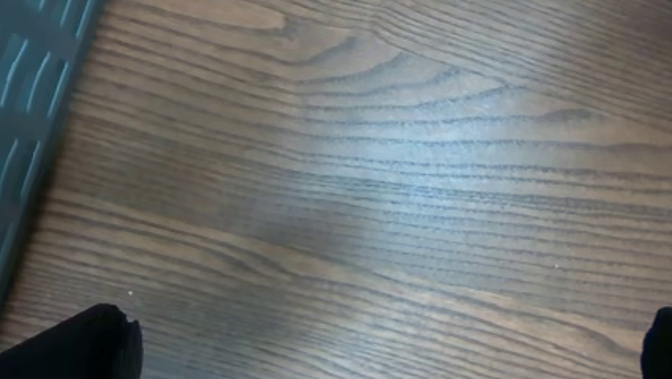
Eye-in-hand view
depth from camera for the spot at (343, 248)
I need it in mm.
287
Please report the distance between the lens and the spot at (601, 326). I need it in mm.
298
What's the depth to the spot at (537, 131) in mm?
293
What's the distance between the spot at (601, 326) and the spot at (371, 209) in mm?
156
Guess how far the spot at (303, 266) is from the lens. I need it in mm.
286
Tell me if the spot at (298, 259) is nearer to the camera than 600 mm. Yes or no?
yes
